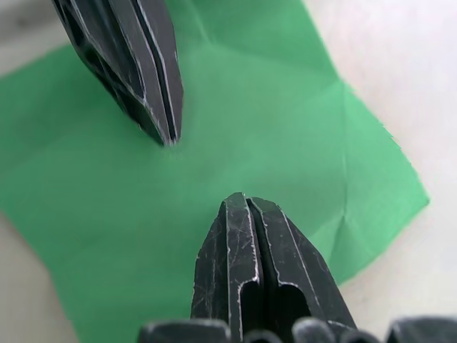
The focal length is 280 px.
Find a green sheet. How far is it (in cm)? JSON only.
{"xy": [310, 139], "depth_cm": 12.2}
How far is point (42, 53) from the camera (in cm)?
11.1
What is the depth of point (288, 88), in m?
0.127
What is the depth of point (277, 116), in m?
0.122
